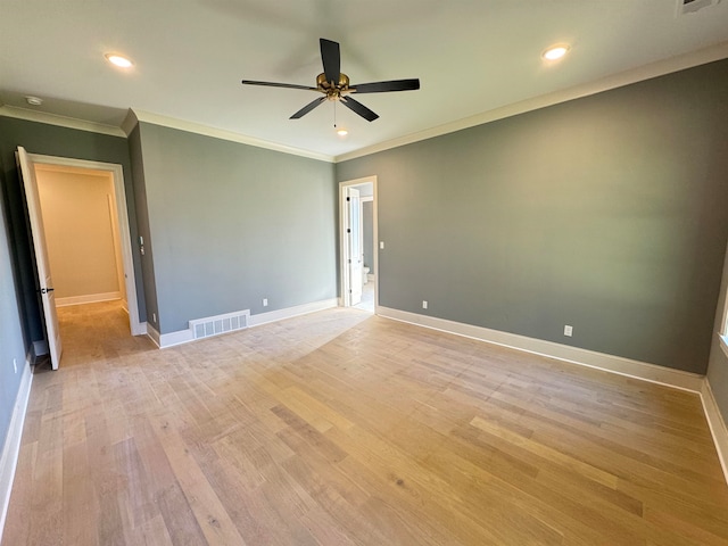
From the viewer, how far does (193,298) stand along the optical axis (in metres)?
3.88

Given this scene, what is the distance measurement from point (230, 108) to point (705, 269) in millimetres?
4868

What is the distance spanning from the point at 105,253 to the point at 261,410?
6460 millimetres

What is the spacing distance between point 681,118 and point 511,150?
135cm

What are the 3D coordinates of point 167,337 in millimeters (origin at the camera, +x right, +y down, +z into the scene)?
(-2531, 829, 3660)

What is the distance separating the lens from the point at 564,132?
298cm

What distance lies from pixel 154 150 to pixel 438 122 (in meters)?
3.57

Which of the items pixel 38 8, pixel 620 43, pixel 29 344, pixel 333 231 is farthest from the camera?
pixel 333 231

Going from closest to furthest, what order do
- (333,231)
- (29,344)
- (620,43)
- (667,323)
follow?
(620,43) < (667,323) < (29,344) < (333,231)

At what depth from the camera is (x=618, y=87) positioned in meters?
2.65

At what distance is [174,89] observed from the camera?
109 inches

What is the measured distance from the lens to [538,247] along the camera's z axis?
3268 millimetres

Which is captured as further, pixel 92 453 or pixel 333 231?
pixel 333 231

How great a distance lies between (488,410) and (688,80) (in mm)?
3218

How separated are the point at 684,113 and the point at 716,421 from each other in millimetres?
2462

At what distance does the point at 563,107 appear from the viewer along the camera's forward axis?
117 inches

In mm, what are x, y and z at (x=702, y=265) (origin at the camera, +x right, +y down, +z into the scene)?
(2907, -64, 2438)

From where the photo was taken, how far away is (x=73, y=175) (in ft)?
19.0

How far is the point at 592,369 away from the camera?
296 cm

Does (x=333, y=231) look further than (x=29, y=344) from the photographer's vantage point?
Yes

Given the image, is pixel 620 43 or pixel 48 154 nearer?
pixel 620 43

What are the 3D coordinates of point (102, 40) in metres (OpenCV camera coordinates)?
(-1.89, -1.69, 2.06)

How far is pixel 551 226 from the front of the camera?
3164 millimetres
